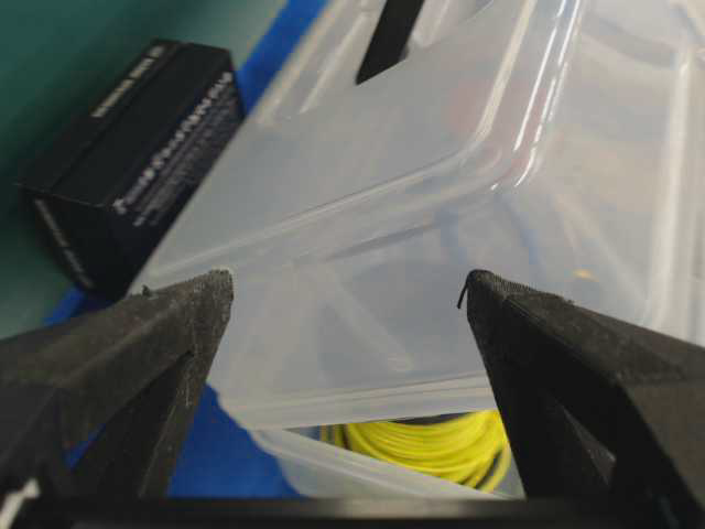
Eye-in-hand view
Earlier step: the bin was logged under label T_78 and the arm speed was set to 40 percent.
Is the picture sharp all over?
No, the image is soft and the lettering in the background is blurry.

Tell me how much more distant pixel (174, 239) is than pixel (579, 380). [mm]
262 millimeters.

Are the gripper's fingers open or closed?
Open, with a gap between them.

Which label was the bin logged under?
The bin was logged under label T_78.

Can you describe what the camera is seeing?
Two dark gripper fingers point towards a translucent plastic container, with coiled yellow cable visible beneath it. A black box with pale lettering sits to the left, and the surfaces around it are blue and green.

distance camera the black carton at pixel (133, 165)
[mm]
335 millimeters.

